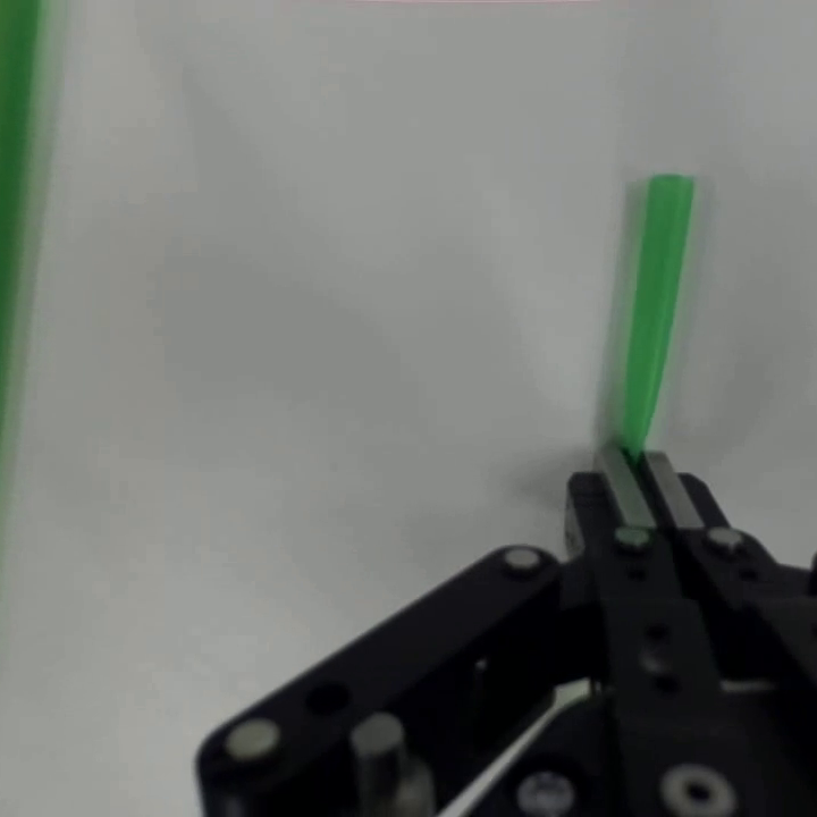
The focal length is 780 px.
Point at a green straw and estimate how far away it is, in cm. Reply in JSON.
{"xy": [670, 188], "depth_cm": 14.2}
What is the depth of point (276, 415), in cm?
16.6
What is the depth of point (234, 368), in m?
0.16
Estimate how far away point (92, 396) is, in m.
0.17
